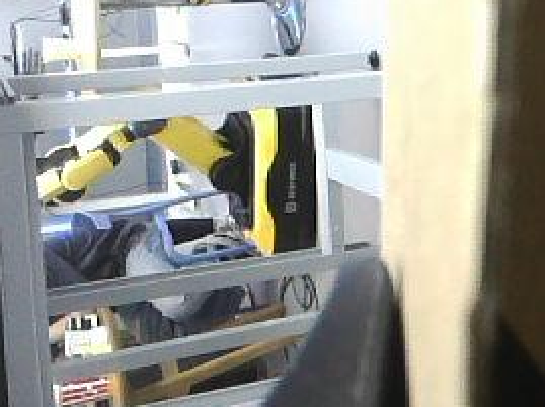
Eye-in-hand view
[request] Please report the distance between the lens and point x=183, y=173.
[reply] Its depth is about 369.4 cm.
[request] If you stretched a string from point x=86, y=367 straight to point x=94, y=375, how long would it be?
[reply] It's about 6.5 cm.
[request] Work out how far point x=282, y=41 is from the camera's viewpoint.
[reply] It's 327.3 cm away.
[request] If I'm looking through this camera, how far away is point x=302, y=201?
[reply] Somewhere near 309.4 cm.
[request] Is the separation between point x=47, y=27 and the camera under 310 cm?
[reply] No.
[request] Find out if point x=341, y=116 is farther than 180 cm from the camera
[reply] Yes.
